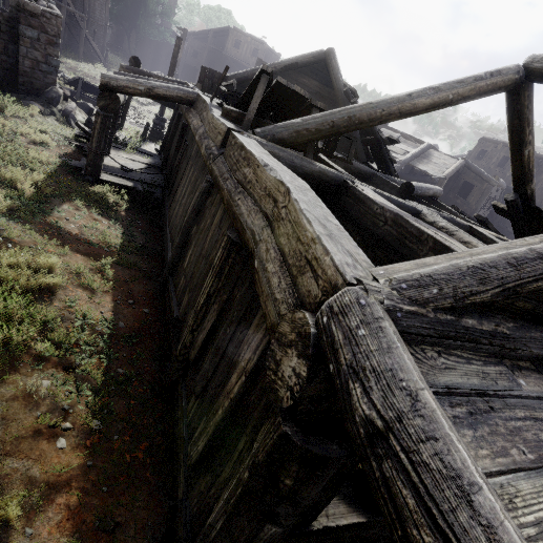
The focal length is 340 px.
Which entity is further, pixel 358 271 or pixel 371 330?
pixel 358 271

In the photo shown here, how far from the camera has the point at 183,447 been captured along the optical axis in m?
3.71

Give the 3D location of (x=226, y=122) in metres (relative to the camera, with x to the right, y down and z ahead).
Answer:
(-0.86, -2.83, 6.47)

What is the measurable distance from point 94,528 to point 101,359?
2.04 m

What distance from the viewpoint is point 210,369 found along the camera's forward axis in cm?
364

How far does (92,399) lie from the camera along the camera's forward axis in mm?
4157

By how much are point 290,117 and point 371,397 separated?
7.34 meters

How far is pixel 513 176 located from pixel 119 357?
926 centimetres

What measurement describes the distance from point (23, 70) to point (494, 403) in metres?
17.3

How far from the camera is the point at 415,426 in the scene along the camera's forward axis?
1381 mm

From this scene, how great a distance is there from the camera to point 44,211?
284 inches

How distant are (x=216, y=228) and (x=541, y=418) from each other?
3.96 metres

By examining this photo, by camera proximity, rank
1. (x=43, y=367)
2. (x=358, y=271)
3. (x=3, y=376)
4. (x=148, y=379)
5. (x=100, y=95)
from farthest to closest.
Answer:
1. (x=100, y=95)
2. (x=148, y=379)
3. (x=43, y=367)
4. (x=3, y=376)
5. (x=358, y=271)

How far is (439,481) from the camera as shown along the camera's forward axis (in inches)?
48.6

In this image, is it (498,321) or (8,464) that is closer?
(498,321)

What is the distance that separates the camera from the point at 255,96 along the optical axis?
255 inches

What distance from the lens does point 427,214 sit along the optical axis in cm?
721

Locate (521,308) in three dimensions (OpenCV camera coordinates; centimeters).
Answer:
(188, 28, 254)

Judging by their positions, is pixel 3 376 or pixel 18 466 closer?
pixel 18 466

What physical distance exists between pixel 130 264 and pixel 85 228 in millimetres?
1449

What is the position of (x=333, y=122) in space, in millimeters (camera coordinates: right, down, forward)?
(1075, -2587, 5946)

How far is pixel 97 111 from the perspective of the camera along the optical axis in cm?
892

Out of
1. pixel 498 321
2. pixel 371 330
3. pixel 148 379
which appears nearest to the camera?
pixel 371 330
